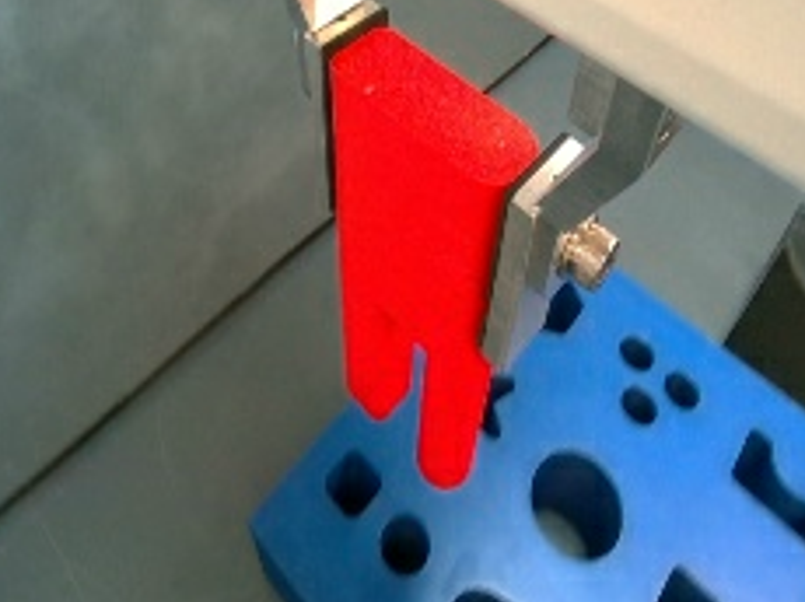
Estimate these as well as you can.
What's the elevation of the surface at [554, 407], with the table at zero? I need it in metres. 0.049
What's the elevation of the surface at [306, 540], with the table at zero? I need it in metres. 0.049
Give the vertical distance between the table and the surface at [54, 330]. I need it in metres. 0.041
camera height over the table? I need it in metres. 0.281
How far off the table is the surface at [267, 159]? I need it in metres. 0.044
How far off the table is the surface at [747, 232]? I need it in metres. 0.000
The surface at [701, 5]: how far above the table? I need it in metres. 0.251
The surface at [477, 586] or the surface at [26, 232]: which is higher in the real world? surface at [26, 232]
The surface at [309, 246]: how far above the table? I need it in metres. 0.000
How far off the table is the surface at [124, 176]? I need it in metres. 0.069
